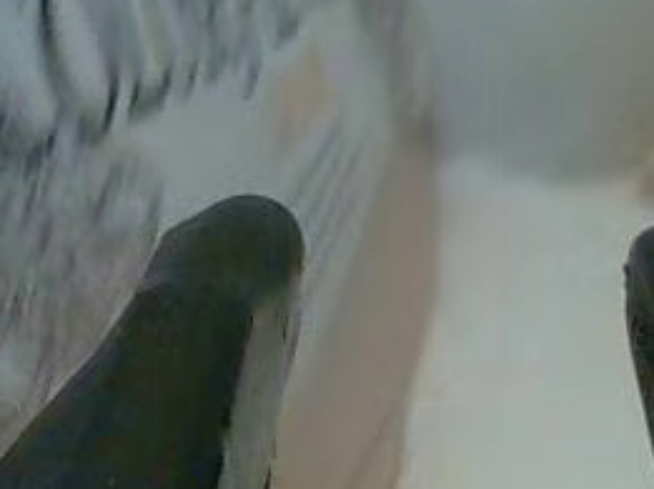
The camera sees the spot at column 211, row 56 at a depth of 45.2 centimeters.
The Euclidean distance from the spot at column 504, row 272 to the spot at column 56, row 224 measures 63.4 centimeters.
Measured from the camera, the spot at column 171, row 18 is 41.3 centimeters away.
From the spot at column 171, row 18 to the spot at column 68, row 169 it is 13.1 centimeters.
The spot at column 68, row 169 lies at roughly 30.2 centimeters from the camera.
Of the spot at column 56, row 224 and the spot at column 251, row 139, the shallower in depth is the spot at column 56, row 224.
In the real scene, the spot at column 139, row 216 and the spot at column 211, row 56 are separated by 13.2 centimeters, point to point.
